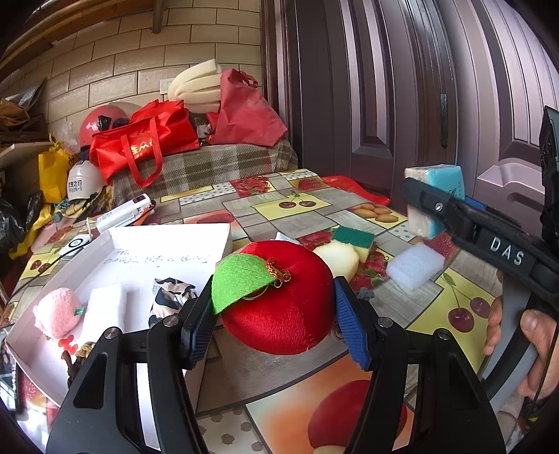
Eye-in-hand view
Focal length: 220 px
The camera's distance to the spot at column 364, row 179 comes out to 819 mm.
In camera coordinates, the spot at column 277, row 192 has a depth of 571 mm.
From where the picture was taken, the spot at column 352, row 99 is about 737 mm away.
The scene depth at the spot at column 444, row 209 is 96 mm.
